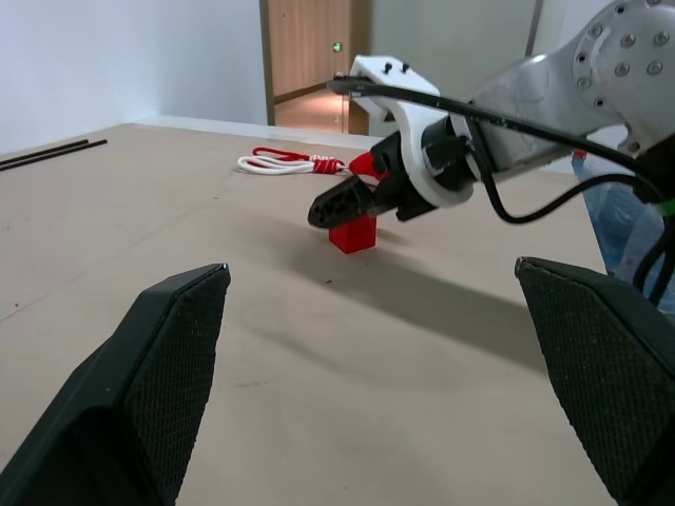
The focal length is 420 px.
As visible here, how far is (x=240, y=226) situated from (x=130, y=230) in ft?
0.342

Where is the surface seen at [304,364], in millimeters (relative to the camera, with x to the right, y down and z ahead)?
(-20, 63, 237)

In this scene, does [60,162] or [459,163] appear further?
[60,162]

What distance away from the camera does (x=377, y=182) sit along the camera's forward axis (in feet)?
0.993

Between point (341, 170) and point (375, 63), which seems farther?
point (341, 170)

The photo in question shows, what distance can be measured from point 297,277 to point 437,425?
0.156 metres

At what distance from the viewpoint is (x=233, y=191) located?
48.4 cm

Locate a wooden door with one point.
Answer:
[307, 47]

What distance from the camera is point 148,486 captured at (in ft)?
0.206

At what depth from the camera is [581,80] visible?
0.704 feet

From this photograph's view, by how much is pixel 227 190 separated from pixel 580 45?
37.4 centimetres

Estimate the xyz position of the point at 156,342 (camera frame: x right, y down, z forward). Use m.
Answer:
(-0.029, 0.014, 0.065)

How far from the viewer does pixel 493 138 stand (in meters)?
0.245

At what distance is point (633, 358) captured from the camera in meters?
0.063

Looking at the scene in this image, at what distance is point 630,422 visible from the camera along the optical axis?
0.064 m

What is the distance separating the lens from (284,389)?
220 mm

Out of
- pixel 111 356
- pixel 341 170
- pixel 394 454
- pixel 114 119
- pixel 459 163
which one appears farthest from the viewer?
pixel 114 119

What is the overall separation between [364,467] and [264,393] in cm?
6.5
